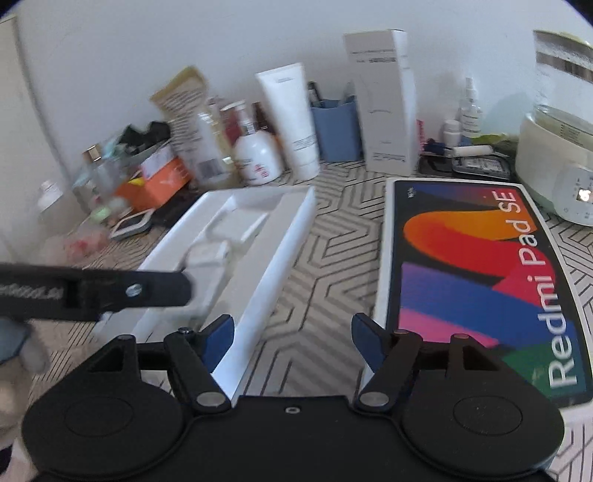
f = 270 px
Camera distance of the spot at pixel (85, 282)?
Maybe 3.4 inches.
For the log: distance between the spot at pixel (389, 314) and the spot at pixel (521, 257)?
Just about 5.1 inches.
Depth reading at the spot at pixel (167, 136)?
Estimated at 20.8 inches.
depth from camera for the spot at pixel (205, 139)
The depth is 15.1 inches.
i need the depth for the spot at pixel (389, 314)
Approximately 6.8 inches.
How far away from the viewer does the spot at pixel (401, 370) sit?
It's 2.7 inches away.
